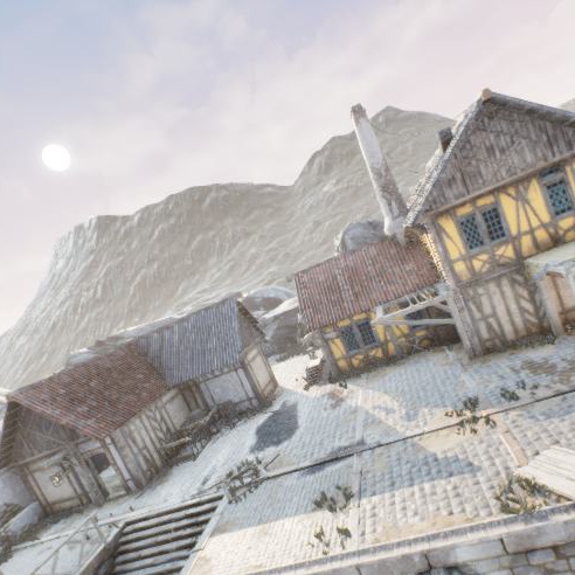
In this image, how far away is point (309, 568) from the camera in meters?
7.67

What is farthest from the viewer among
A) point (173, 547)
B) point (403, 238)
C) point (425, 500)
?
point (403, 238)

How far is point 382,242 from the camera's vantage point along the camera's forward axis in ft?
64.0

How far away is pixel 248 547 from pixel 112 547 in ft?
21.5

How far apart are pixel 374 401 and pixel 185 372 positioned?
10420 millimetres

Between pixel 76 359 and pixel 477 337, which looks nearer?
pixel 477 337

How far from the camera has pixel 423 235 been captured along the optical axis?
16.0 meters

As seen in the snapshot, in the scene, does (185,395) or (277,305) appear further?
(277,305)

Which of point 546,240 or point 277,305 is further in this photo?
point 277,305

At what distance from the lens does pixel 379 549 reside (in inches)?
289

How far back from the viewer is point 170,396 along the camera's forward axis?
1957 centimetres

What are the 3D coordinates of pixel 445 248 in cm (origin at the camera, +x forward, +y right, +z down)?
(1411, 603, -143)

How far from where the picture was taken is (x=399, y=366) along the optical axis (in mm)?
17077

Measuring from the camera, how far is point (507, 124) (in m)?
13.0

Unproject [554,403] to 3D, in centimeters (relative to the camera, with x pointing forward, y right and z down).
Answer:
(958, 723, 317)

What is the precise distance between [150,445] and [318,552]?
1135 cm

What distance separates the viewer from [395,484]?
915 centimetres

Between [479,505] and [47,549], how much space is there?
52.0 ft

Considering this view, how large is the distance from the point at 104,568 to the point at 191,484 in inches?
143

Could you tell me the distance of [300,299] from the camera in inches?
777

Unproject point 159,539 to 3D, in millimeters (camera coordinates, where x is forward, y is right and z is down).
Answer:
(12388, -4392, 8691)

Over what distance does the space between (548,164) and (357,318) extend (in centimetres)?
970

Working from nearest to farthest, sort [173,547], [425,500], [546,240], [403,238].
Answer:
1. [425,500]
2. [173,547]
3. [546,240]
4. [403,238]
